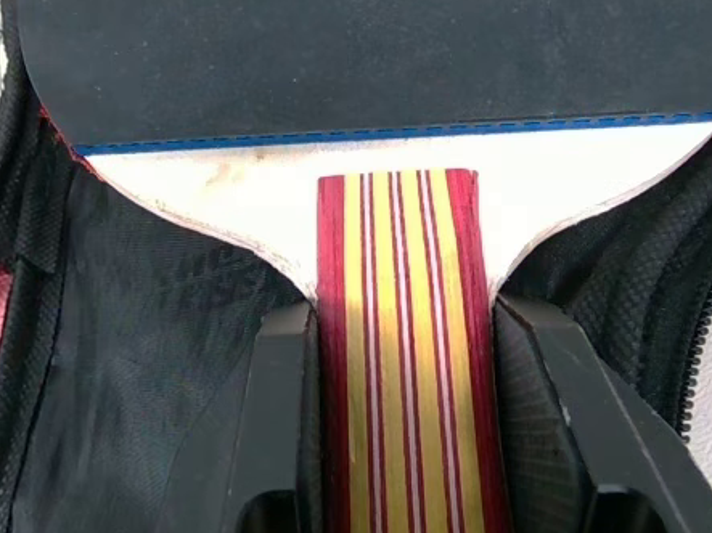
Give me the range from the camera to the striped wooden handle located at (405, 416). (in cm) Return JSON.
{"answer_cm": 8.1}

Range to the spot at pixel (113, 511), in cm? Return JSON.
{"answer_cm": 12.2}

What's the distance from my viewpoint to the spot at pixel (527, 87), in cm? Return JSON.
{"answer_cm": 10.7}

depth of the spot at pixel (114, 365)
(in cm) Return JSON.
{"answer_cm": 13.3}

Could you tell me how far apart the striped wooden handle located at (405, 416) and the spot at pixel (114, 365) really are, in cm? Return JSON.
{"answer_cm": 7.8}

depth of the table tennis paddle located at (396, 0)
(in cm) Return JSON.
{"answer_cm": 11.3}

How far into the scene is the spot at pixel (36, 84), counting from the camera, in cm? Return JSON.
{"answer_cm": 11.3}

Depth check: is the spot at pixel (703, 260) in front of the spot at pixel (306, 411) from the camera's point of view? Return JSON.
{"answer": false}

